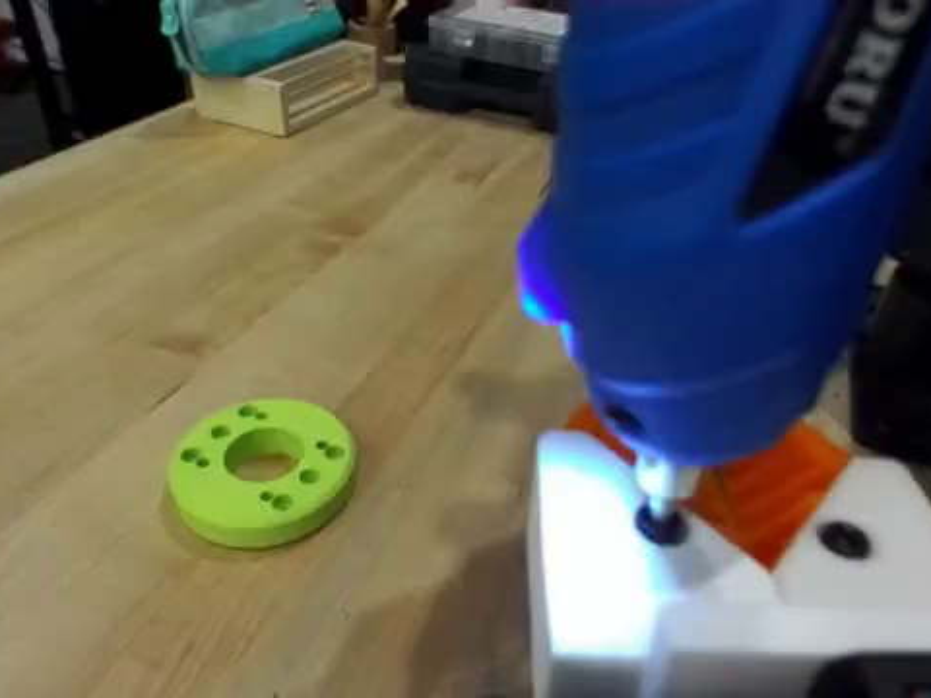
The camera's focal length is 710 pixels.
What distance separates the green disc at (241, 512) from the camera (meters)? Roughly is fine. 0.32 m
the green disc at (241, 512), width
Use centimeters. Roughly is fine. 9 cm
